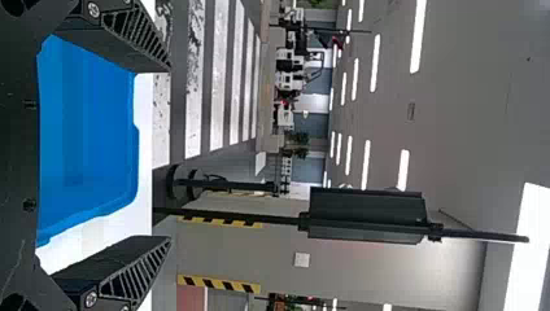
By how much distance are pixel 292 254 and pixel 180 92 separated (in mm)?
1756

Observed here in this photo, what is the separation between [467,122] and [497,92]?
1.449 feet

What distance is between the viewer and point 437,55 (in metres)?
3.49

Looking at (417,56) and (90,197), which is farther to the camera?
(417,56)

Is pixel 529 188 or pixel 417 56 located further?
pixel 417 56

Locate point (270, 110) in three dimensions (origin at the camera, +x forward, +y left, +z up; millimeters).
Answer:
(7551, 130, 1174)

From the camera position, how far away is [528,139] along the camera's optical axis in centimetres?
198.8

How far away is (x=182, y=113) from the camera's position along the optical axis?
254.5 centimetres

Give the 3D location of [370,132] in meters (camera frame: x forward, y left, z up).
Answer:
(6.377, -2.160, 0.492)

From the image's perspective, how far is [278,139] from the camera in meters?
7.51

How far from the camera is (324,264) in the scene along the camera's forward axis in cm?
248.5

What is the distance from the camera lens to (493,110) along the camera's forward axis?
2388 mm

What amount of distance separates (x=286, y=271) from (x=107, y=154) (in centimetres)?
237.2

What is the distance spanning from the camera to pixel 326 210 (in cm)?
173.4

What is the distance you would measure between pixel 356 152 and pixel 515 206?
18.287 ft

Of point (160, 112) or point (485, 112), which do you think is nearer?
point (160, 112)

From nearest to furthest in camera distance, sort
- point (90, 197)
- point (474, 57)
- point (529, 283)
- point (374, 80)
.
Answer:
1. point (90, 197)
2. point (529, 283)
3. point (474, 57)
4. point (374, 80)

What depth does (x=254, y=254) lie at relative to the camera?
8.324 ft

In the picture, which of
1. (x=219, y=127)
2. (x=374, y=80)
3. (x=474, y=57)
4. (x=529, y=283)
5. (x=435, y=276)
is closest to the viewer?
(x=529, y=283)

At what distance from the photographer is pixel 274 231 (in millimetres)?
2503

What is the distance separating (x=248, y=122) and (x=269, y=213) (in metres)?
3.33

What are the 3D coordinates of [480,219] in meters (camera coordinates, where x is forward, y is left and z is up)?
(2.447, -1.807, -0.576)

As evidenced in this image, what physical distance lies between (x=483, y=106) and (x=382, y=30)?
432.2 cm
